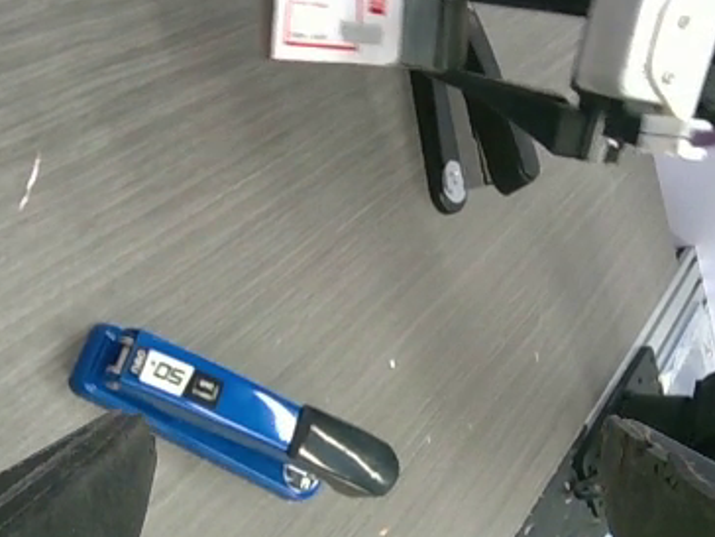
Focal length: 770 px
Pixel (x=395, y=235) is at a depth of 49 cm.
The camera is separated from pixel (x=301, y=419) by 34 cm.
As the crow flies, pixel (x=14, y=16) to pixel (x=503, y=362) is 39 cm.
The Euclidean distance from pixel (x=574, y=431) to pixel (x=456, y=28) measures 38 cm.
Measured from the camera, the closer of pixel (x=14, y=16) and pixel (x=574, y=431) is pixel (x=14, y=16).
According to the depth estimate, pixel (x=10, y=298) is 31 cm from the camera.
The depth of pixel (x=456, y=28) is 42 cm.
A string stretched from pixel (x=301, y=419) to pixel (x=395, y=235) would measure 18 cm.
